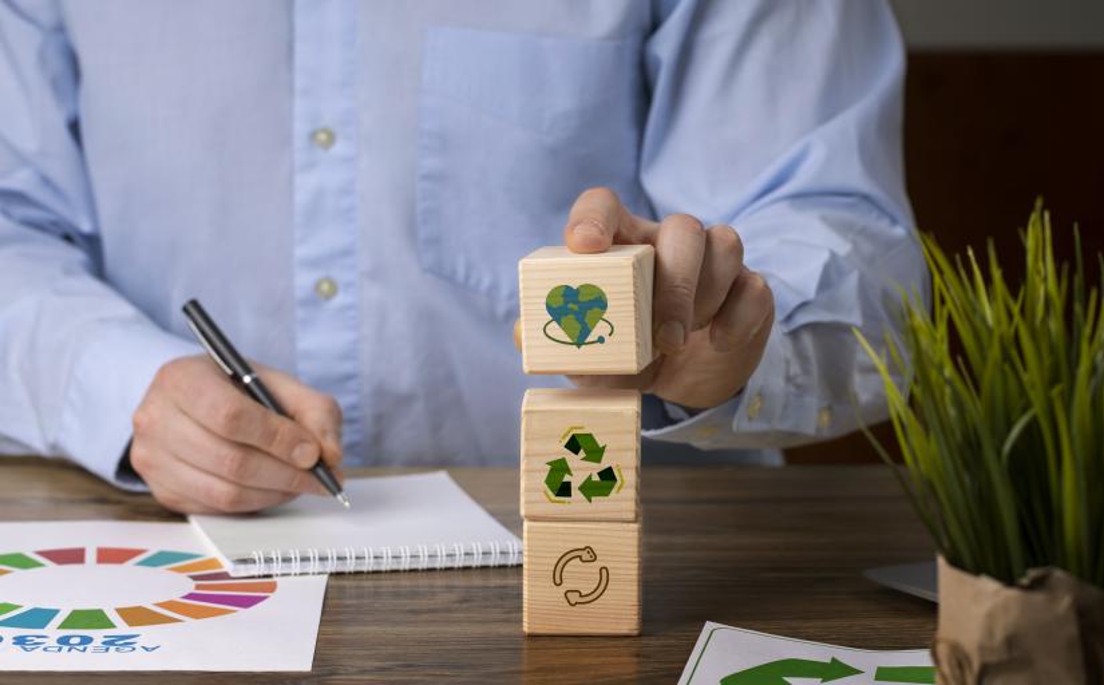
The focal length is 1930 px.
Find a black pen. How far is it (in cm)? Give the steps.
Position in the image: (248, 380)
Endpoints: (186, 305), (347, 506)
Apparent size = √((347 - 186)² + (506 - 305)²) = 258 px
Real size ≈ 13.0 cm
Distance = focal length × real size / apparent size = 1930 × 13.0 / 258 = 97.2 cm
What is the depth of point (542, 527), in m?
0.776
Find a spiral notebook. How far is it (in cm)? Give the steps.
Position in the image: (364, 530)
Endpoints: (206, 538), (511, 533)
Apparent size = √((511 - 206)² + (538 - 533)²) = 305 px
Real size ≈ 14.2 cm
Distance = focal length × real size / apparent size = 1930 × 14.2 / 305 = 89.9 cm
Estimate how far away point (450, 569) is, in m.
0.859
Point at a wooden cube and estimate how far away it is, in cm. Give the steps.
Position in the image: (586, 311)
Endpoints: (522, 331), (651, 289)
Apparent size = √((651 - 522)² + (331 - 289)²) = 136 px
Real size ≈ 5.3 cm
Distance = focal length × real size / apparent size = 1930 × 5.3 / 136 = 75.2 cm
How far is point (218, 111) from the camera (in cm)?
116.5
